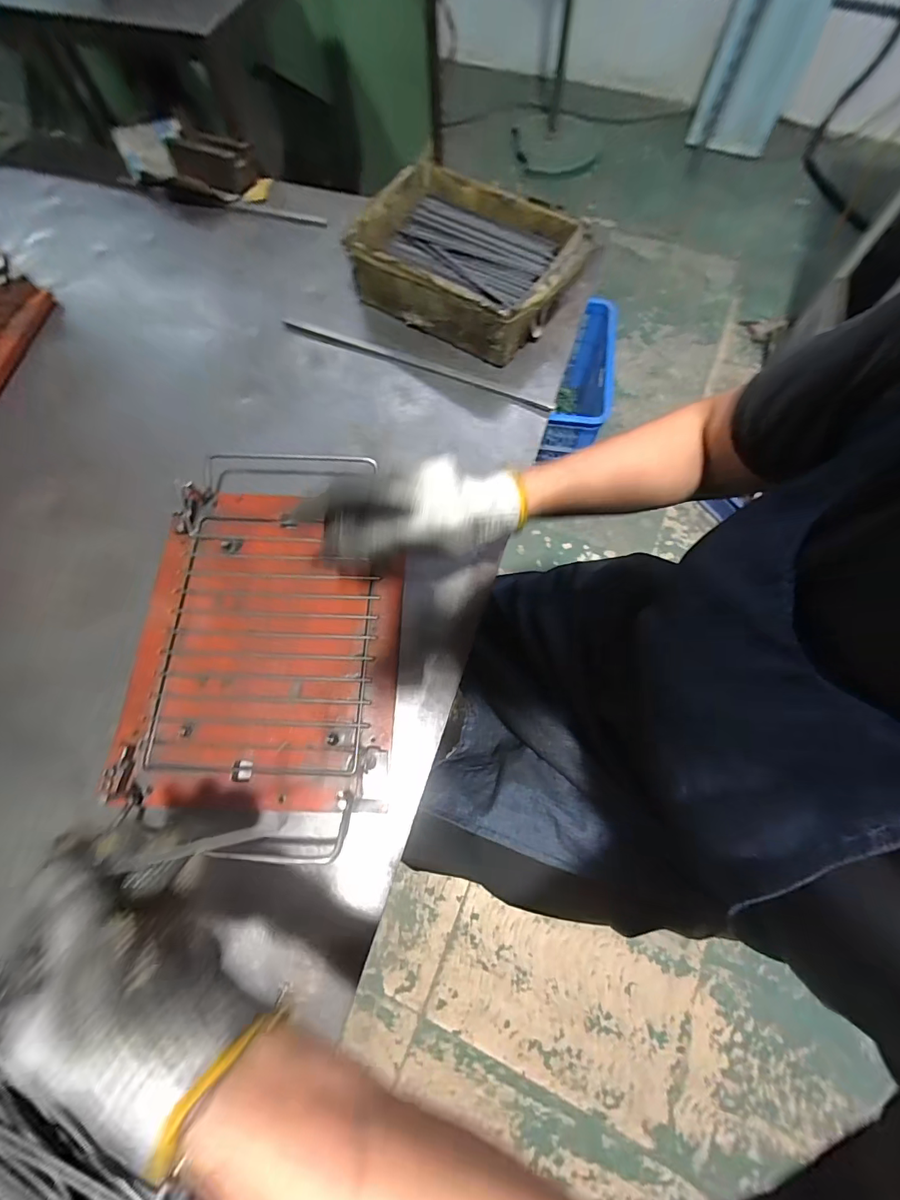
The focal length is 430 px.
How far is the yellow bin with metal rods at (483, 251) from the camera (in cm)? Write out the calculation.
Edges: (364, 209), (559, 304)
Actual span ≈ 27.0 cm
Span in pixels = sqrt((559 - 364)^2 + (304 - 209)^2) = 217 px
Distance from the camera = focal length * actual span / span in pixels = 430 * 27.0 / 217 = 53.5 cm
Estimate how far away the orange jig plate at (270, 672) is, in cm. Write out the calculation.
Edges: (260, 494), (260, 809)
Actual span ≈ 29.7 cm
Span in pixels = 809 - 494 = 315 px
Distance from the camera = focal length * actual span / span in pixels = 430 * 29.7 / 315 = 40.5 cm
